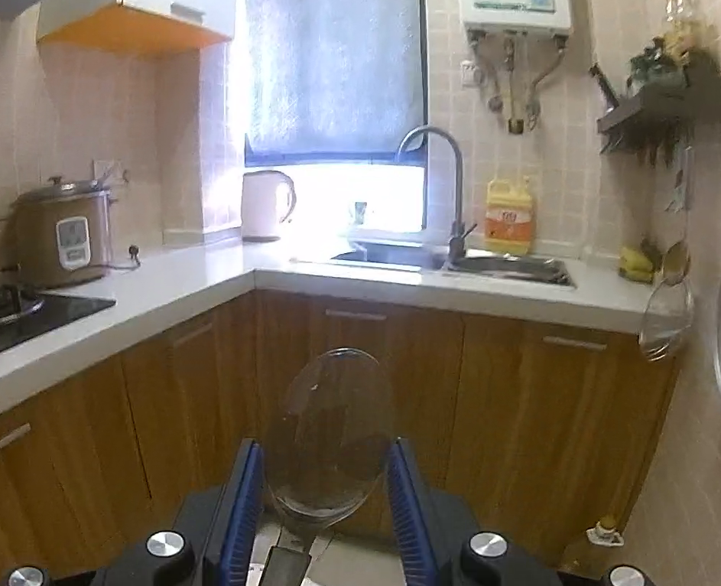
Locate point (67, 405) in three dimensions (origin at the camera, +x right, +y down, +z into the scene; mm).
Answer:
(-458, 168, 620)

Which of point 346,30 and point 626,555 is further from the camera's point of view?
point 346,30

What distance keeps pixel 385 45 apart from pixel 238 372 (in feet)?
3.78

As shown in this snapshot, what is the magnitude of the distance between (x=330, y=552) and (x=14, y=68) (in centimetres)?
165.6

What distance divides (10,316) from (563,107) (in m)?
1.55

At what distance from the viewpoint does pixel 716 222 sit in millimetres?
703

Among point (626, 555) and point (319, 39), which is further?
point (319, 39)

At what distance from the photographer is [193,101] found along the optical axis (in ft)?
4.68

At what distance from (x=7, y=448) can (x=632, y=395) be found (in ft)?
3.87

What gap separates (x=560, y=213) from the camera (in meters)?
1.40

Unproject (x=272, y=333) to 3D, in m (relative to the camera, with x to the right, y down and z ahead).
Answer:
(-0.218, 0.100, 1.155)

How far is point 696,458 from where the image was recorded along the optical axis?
68.3 centimetres

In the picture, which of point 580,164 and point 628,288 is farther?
point 580,164

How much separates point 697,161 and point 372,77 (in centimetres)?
107.2

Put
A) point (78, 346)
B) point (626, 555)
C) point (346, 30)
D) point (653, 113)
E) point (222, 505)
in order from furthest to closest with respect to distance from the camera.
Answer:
point (346, 30), point (626, 555), point (653, 113), point (78, 346), point (222, 505)

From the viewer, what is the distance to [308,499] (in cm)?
11.1

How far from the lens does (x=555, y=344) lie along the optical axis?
0.94m

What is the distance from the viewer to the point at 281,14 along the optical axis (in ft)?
4.97

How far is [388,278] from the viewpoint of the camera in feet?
3.45

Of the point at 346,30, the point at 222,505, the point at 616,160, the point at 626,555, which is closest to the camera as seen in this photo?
the point at 222,505

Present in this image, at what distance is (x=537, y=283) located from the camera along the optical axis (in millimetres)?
1049

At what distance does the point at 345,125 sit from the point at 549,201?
71.9 cm

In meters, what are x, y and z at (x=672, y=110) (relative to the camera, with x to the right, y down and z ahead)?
(0.584, -0.355, 0.693)
